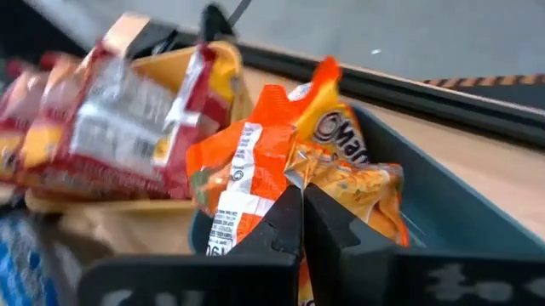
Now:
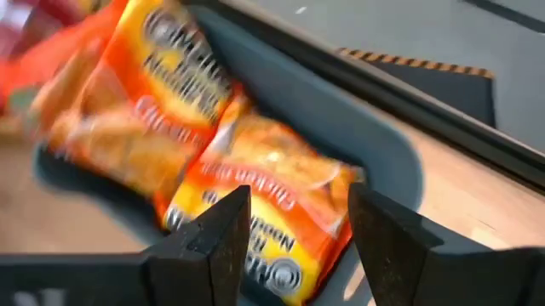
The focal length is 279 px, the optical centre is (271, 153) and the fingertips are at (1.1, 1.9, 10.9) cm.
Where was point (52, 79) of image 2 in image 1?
[224, 163]
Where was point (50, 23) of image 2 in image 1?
[212, 123]
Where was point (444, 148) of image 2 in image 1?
out of view
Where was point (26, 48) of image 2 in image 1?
[200, 141]
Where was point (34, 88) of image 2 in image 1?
[205, 170]
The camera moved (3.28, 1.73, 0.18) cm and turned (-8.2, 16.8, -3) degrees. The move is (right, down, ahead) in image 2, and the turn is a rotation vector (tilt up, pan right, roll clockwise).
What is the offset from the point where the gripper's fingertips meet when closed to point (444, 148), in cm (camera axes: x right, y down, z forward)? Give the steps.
In image 1: out of view, so can't triangulate
Estimated depth ≈ 24.3 cm
Right of the camera = (x - centre x) * depth / focal length = (444 - 271) * 24.3 / 279 = 15.1 cm
Down from the camera = (y - centre y) * depth / focal length = (148 - 153) * 24.3 / 279 = -0.4 cm
Offset = (right, down, depth) - fingertips = (15.1, -0.4, 24.3) - (1.1, 1.9, 10.9) = (14.0, -2.3, 13.4) cm
Between the fingers? no
